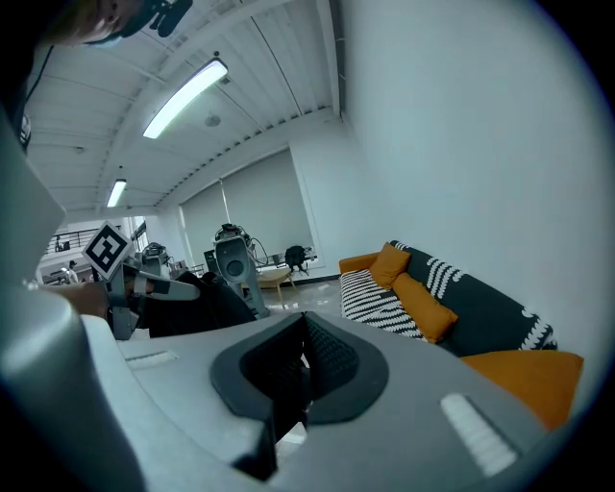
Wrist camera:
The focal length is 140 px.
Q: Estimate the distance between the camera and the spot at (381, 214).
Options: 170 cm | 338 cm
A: 170 cm
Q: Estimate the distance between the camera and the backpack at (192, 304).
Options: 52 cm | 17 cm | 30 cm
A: 17 cm
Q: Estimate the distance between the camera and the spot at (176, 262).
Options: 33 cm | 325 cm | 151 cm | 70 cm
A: 325 cm
